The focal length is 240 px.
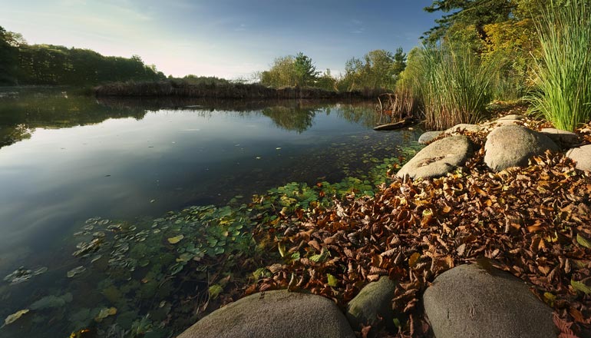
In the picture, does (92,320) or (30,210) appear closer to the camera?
(92,320)

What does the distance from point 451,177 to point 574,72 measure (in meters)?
2.53

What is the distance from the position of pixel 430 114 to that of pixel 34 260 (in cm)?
985

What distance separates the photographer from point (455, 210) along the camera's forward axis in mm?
2496

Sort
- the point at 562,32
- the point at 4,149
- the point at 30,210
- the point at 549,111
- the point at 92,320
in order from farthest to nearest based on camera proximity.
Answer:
the point at 4,149
the point at 549,111
the point at 562,32
the point at 30,210
the point at 92,320

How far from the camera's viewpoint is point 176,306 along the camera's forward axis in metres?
1.81

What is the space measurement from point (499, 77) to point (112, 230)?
17.0 m

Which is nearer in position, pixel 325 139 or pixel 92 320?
pixel 92 320

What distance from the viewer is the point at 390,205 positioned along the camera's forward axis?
2.96 m

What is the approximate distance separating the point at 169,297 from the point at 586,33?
612cm

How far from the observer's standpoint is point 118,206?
316cm

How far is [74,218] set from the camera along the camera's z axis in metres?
2.85

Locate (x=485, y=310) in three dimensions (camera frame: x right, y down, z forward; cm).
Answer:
(109, 81, 139)

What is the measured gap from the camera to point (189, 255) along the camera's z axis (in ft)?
7.60

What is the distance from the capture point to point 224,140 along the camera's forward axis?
700cm

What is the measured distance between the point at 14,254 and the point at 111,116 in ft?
36.4

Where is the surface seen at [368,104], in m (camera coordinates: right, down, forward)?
(6.29, -5.56, 21.02)

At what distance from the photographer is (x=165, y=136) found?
728 centimetres

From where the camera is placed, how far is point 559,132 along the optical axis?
3.56 m

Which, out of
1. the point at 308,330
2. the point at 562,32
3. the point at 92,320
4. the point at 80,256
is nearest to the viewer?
the point at 308,330

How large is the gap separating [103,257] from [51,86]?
51.4 meters

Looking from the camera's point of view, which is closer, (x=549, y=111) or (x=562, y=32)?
(x=562, y=32)

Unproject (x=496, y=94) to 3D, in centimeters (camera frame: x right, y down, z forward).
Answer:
(1035, -382, 1250)
